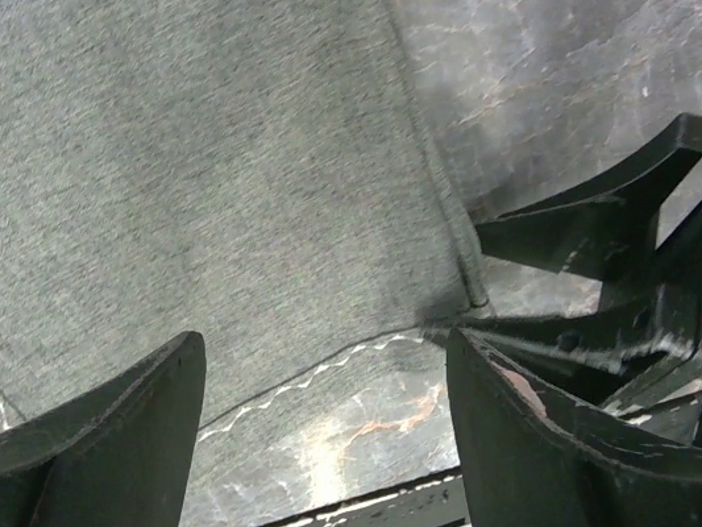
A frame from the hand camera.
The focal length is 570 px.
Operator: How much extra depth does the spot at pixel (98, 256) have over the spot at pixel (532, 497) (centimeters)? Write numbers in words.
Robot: sixteen centimetres
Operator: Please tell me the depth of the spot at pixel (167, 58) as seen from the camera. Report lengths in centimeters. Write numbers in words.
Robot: twenty-three centimetres
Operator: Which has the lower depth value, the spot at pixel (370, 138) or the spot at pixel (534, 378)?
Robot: the spot at pixel (534, 378)
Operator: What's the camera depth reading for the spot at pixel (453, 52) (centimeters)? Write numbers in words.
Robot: twenty-seven centimetres
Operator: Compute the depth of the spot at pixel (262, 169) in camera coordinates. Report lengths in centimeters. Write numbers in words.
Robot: twenty-six centimetres
